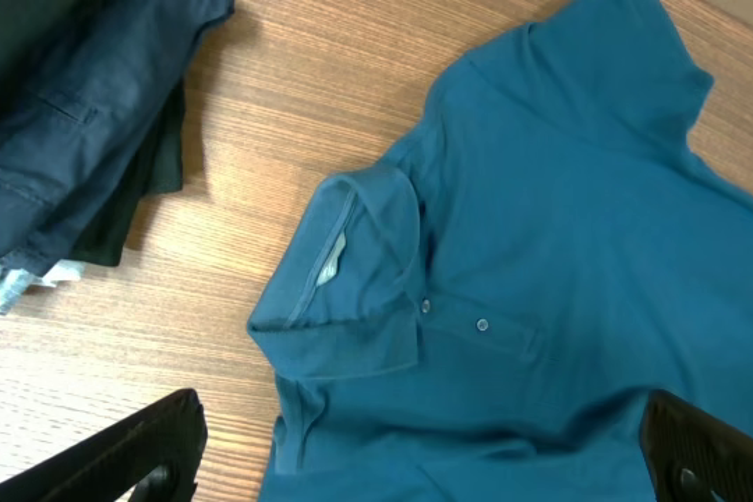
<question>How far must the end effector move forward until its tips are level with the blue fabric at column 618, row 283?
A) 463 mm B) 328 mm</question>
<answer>B)</answer>
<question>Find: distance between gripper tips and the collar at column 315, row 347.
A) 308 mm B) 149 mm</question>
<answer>A)</answer>
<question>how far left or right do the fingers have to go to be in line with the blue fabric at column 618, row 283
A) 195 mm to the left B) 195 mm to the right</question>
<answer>B)</answer>
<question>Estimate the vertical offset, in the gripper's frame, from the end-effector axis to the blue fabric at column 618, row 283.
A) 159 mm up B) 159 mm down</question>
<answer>B)</answer>
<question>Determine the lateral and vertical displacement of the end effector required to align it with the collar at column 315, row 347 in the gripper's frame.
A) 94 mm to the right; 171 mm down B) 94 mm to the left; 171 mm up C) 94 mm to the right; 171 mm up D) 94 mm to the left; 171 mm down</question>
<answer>D)</answer>
